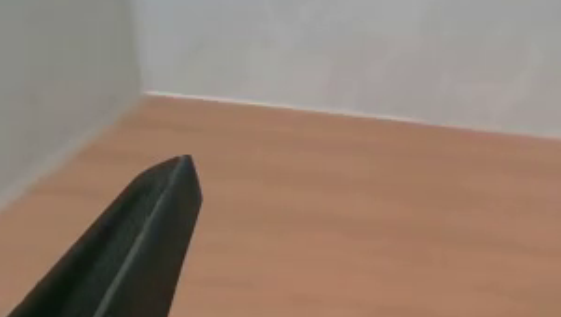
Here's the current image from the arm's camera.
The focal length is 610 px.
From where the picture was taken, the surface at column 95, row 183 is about 0.871 metres away.
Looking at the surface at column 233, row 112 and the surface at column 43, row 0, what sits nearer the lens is the surface at column 43, row 0.
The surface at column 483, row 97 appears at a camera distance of 0.984 metres.
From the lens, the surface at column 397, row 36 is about 0.980 metres away.
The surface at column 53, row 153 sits 0.939 metres from the camera.
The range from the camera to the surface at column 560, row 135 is 0.970 metres.
